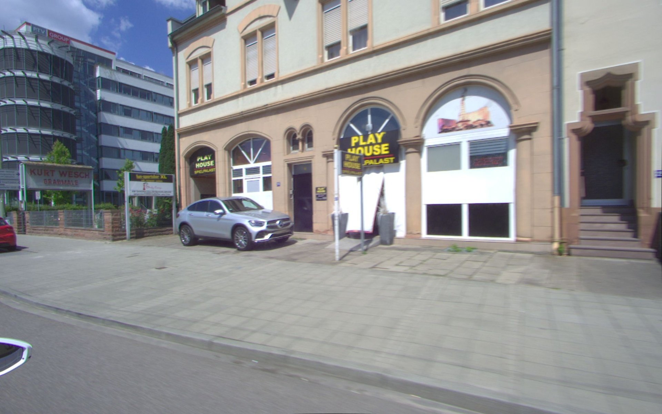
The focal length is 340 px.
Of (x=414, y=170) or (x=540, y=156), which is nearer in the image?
(x=540, y=156)

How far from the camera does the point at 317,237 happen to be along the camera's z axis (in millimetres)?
11751

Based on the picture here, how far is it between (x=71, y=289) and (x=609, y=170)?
12.4 metres

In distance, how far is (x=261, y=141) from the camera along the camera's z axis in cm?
1401

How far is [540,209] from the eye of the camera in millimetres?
7959

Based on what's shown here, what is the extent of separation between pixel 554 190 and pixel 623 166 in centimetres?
230

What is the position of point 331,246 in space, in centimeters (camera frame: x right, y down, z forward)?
(1, 93, 999)

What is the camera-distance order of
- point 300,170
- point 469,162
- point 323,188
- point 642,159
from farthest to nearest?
point 300,170
point 323,188
point 469,162
point 642,159

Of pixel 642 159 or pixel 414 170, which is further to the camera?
pixel 414 170

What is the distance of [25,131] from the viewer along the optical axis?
39.2 meters

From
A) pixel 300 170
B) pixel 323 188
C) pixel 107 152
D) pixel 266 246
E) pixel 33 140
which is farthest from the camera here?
pixel 107 152

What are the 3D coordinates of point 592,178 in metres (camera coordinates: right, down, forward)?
(6.77, -0.87, 8.79)

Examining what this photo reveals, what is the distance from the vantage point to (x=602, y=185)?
8.65 m

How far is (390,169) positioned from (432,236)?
2.32 m

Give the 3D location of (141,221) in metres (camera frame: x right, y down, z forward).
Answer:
(-8.91, 0.37, 15.85)

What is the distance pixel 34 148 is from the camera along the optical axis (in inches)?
1554

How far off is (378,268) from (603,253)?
465 cm

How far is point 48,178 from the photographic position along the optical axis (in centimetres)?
2373

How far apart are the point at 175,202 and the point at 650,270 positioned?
16.9 metres

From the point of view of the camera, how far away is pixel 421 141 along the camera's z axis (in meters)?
9.51

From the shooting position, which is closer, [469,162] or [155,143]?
[469,162]

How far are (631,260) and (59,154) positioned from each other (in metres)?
49.1

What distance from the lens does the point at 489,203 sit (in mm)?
8754
